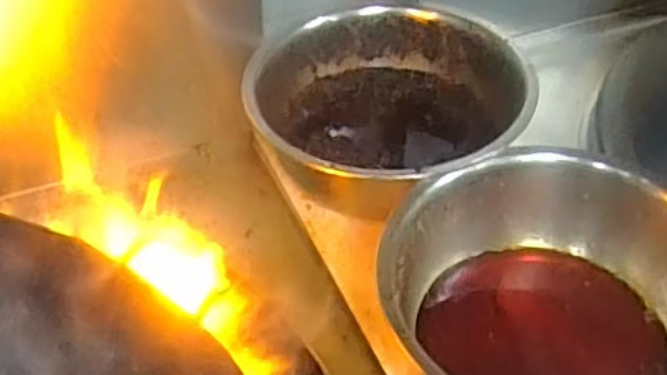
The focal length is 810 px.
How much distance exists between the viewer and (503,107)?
46.80 inches

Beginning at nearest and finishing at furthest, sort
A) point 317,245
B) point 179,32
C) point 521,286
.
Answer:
1. point 521,286
2. point 317,245
3. point 179,32

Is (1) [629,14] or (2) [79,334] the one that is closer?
(2) [79,334]

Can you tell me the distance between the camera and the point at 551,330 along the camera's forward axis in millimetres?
921

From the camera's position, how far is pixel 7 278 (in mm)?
633

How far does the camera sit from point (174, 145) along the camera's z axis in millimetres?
1200

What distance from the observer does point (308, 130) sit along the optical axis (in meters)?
1.16

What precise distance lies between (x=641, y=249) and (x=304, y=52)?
1.795 feet

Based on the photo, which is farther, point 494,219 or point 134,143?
point 134,143

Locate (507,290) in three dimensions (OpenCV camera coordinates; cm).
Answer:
(20.9, 12.4, 96.2)

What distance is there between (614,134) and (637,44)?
280 millimetres

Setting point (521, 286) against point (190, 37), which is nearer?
point (521, 286)

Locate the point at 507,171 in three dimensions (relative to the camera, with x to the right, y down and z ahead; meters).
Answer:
(0.206, -0.019, 0.951)

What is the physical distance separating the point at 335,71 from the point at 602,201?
0.50 m

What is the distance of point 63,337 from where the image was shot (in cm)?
70.3

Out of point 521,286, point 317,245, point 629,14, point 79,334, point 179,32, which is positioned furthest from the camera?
point 629,14

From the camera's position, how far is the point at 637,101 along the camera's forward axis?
1.25 meters

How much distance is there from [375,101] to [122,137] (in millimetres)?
379

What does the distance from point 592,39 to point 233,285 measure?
970 millimetres

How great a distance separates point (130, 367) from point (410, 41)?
2.329 feet

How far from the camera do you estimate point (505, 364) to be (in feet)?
3.01

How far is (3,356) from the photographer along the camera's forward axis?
0.68 meters

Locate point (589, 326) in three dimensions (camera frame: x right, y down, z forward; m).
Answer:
(0.291, 0.158, 0.910)
